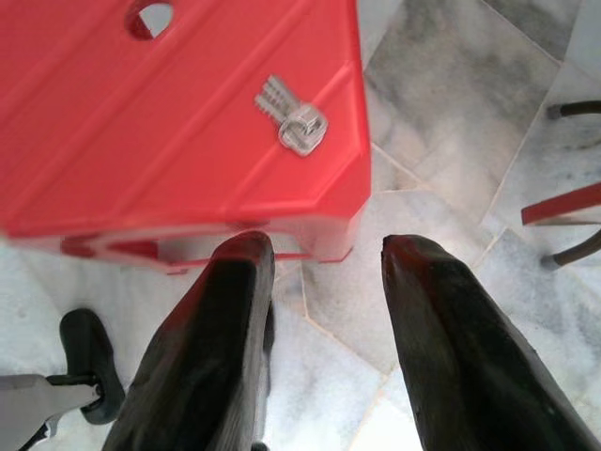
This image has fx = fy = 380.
**Question:** Estimate the camera's range to the spot at pixel [285, 375]. Answer in a sentence.
**Answer:** In this image, the depth of the spot at pixel [285, 375] is roughly 63.6 cm.

**Question:** closer to camera: the spot at pixel [44, 111] or the spot at pixel [586, 94]? Answer in a sentence.
**Answer:** Of the spot at pixel [44, 111] and the spot at pixel [586, 94], the camera is closer to the spot at pixel [44, 111].

**Question:** Depth of the spot at pixel [300, 80] from the viewer? Answer in a sentence.
**Answer:** The depth of the spot at pixel [300, 80] is 21.3 cm.

**Question:** Which is nearer to the camera, would you say: the spot at pixel [252, 107] or the spot at pixel [554, 239]? Answer in a sentence.
**Answer:** Comparing the spot at pixel [252, 107] and the spot at pixel [554, 239], the smaller distance from the camera belongs to the spot at pixel [252, 107].

**Question:** I'd like the distance from the camera to the spot at pixel [292, 314]. Answer in a sentence.
**Answer:** The spot at pixel [292, 314] has a depth from the camera of 64.2 cm.

**Question:** How far from the spot at pixel [292, 314] is the spot at pixel [300, 80]? Answer in a sentence.
**Answer:** The vector from the spot at pixel [300, 80] to the spot at pixel [292, 314] has a length of 49.1 cm.

